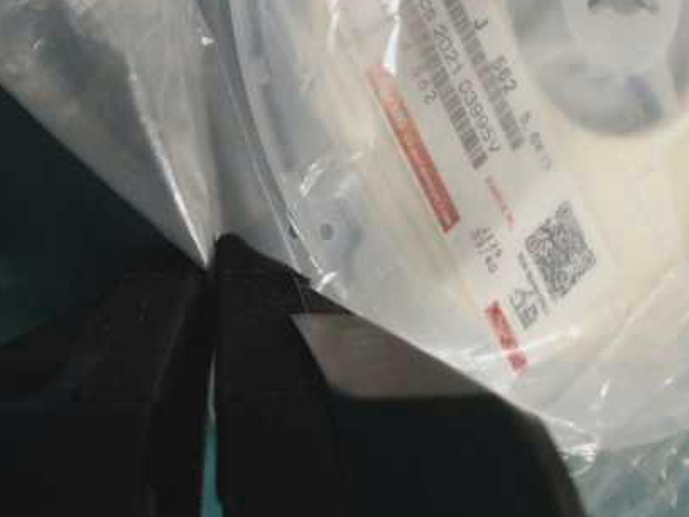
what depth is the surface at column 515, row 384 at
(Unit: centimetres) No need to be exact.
About 20 cm.
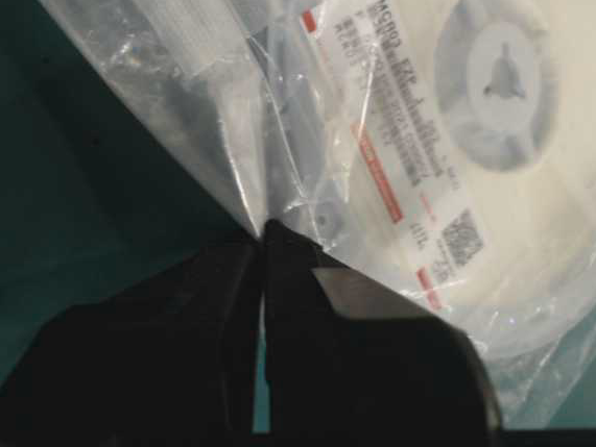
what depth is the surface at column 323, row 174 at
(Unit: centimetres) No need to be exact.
About 17 cm.
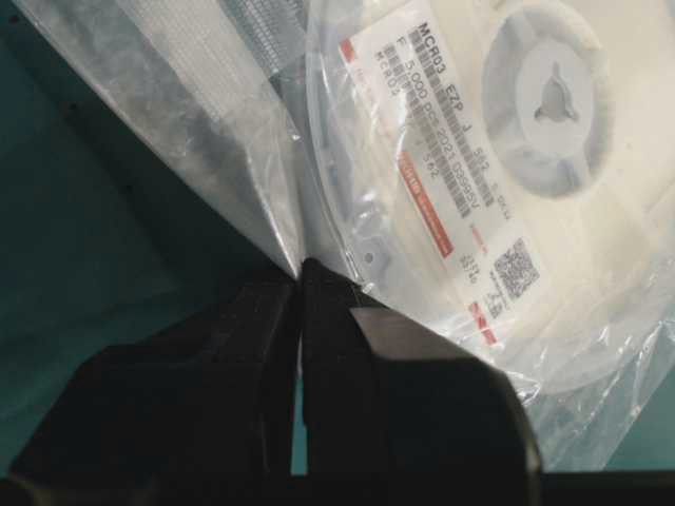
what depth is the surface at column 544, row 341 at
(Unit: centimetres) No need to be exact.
About 20 cm.
